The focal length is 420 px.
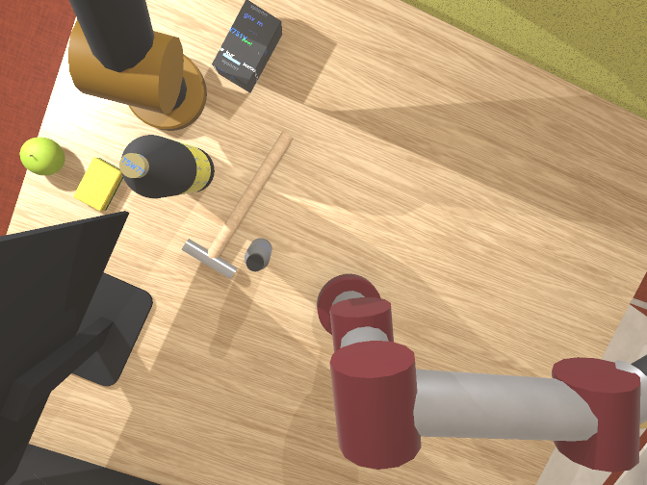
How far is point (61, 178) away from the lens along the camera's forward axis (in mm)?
801

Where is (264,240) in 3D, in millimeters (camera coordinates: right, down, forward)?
(-117, -5, 830)

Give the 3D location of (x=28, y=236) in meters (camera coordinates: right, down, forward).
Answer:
(-0.310, -0.007, 0.440)

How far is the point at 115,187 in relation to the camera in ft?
2.60

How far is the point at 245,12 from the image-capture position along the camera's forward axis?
71.5cm

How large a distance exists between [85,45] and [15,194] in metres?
1.34

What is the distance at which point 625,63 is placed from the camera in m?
0.80

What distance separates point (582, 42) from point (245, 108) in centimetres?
64.5

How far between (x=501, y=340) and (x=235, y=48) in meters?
0.79

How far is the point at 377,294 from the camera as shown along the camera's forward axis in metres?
0.85

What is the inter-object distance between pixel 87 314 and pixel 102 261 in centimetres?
20.5

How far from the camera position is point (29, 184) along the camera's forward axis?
0.80 meters

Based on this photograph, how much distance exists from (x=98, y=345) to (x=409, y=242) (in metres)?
0.65

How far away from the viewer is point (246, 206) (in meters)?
0.81

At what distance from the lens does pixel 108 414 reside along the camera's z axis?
0.88 meters

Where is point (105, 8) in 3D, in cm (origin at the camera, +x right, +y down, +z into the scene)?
(-24.2, -26.0, 46.6)

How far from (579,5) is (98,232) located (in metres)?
0.84

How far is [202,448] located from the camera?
2.979 ft
